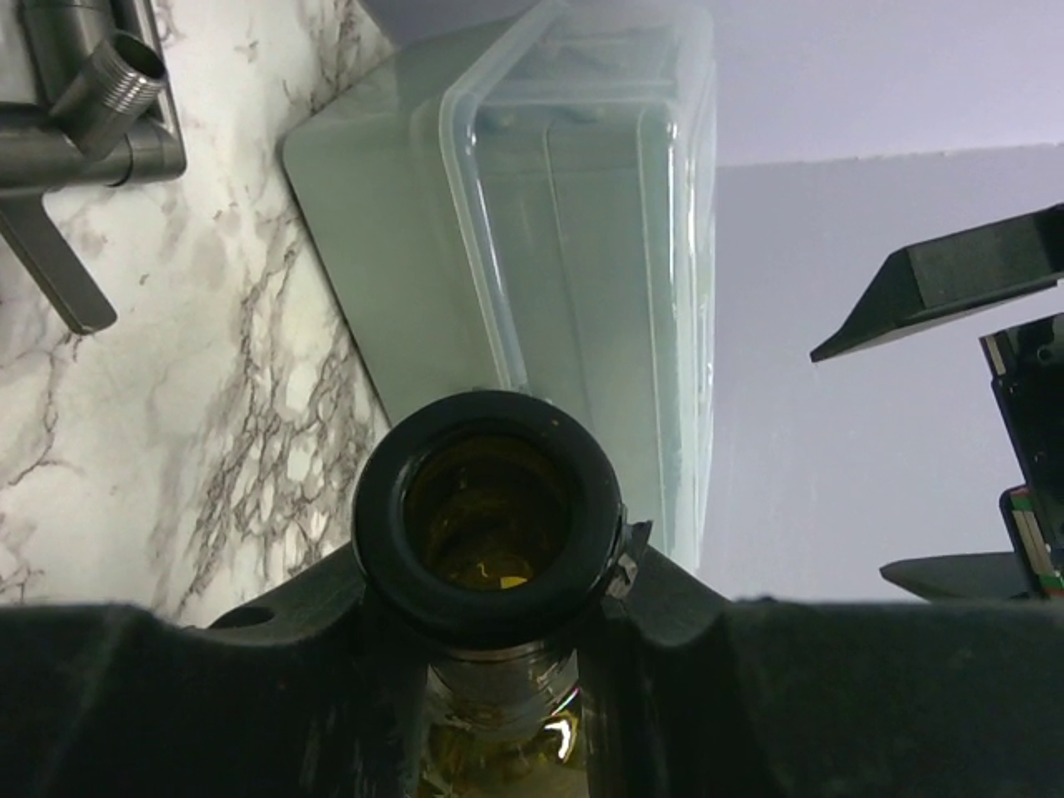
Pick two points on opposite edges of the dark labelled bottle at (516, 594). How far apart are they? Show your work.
True size ~ 2.8 cm
Opposite edges: (374, 594), (605, 594)
Size in pixels = 605 - 374 = 231 px
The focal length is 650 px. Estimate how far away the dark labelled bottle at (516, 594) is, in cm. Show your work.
Depth = focal length * true size / size in pixels = 650 * 2.8 / 231 = 7.9 cm
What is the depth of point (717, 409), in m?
0.675
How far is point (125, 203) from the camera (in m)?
0.267
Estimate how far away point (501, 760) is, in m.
0.129
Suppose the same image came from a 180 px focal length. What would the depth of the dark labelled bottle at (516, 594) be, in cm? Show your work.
Depth = focal length * true size / size in pixels = 180 * 2.8 / 231 = 2.2 cm
